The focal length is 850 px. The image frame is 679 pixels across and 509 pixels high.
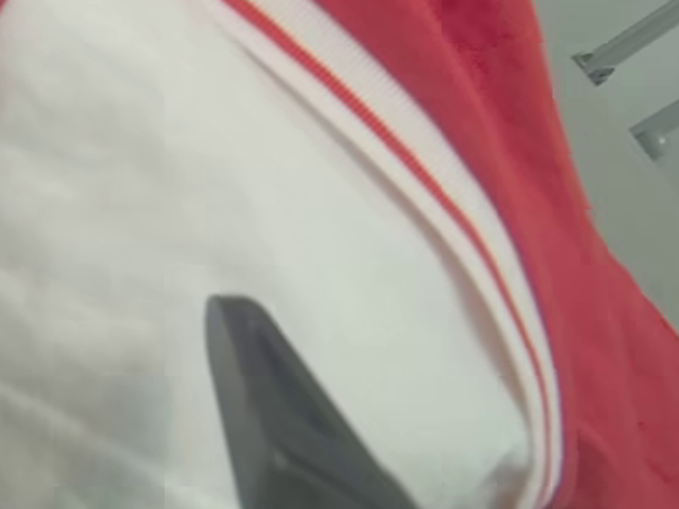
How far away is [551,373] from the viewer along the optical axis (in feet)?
0.54

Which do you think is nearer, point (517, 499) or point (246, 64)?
point (246, 64)

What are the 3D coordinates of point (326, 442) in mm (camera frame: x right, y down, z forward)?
(-1, 18, 84)

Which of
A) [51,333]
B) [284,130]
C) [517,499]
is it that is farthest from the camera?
[517,499]

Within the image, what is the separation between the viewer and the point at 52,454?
0.11 metres

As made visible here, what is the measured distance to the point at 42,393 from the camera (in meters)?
0.11

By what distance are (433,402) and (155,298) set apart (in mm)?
50

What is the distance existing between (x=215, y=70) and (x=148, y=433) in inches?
2.15

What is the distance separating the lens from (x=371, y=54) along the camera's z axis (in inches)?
6.01

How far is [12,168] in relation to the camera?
10.7 centimetres

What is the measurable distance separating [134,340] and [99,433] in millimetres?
14

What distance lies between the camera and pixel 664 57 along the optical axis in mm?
1262

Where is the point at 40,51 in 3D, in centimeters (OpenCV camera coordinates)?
(-3.8, -2.7, 10.7)

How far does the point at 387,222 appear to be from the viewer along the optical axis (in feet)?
0.47

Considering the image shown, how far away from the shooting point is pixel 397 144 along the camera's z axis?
5.83 inches

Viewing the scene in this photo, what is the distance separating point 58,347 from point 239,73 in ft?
0.17

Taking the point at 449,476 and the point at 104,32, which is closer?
the point at 104,32

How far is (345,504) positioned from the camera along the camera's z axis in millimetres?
78

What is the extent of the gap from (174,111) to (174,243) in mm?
19

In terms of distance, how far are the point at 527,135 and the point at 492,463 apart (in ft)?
0.19

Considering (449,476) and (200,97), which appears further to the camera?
(449,476)

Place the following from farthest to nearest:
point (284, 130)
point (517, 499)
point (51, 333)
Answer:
point (517, 499)
point (284, 130)
point (51, 333)

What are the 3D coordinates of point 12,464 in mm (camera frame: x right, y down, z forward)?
(-44, 30, 113)
